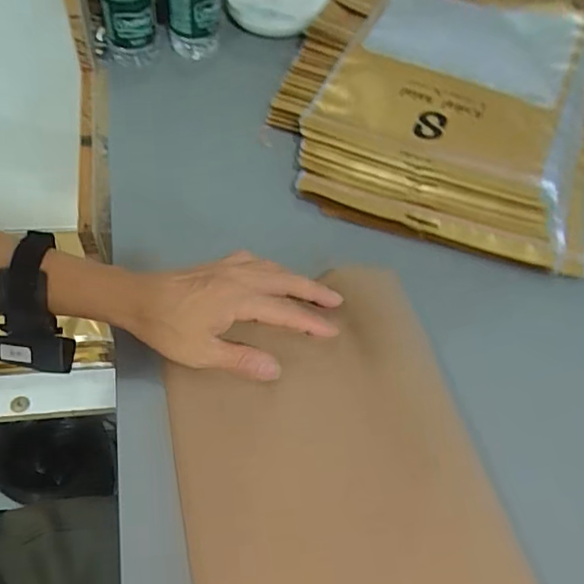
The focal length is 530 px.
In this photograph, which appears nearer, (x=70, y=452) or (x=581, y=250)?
(x=581, y=250)

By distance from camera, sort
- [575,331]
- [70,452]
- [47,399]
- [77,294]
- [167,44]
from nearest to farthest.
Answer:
[77,294] < [575,331] < [167,44] < [47,399] < [70,452]

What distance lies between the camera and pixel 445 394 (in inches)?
16.01

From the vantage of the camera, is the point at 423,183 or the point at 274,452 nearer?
the point at 274,452

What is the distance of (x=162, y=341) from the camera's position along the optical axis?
392 millimetres

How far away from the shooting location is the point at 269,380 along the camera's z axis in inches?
16.34

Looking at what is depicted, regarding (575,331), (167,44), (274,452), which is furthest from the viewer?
(167,44)

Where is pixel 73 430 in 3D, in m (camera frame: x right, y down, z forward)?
(-0.385, 0.243, 0.872)

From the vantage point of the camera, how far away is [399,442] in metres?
0.41

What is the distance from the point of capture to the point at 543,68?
67.2cm

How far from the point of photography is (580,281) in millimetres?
513

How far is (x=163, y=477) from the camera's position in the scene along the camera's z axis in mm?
414

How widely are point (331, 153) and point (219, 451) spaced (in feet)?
1.05

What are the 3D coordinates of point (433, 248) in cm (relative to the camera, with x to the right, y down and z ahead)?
(12.8, -3.8, 52.9)

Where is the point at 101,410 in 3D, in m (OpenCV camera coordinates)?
(-0.297, 0.184, 0.778)

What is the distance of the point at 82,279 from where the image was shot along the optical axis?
0.38 meters

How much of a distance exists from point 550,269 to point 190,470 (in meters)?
0.36

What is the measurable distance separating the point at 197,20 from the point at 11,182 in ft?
1.59

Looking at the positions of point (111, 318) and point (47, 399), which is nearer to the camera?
point (111, 318)

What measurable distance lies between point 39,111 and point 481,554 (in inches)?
29.86

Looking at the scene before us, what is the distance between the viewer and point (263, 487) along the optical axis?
1.371ft

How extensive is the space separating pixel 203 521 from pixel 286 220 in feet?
1.98

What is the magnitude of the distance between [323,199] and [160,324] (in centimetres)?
22.3
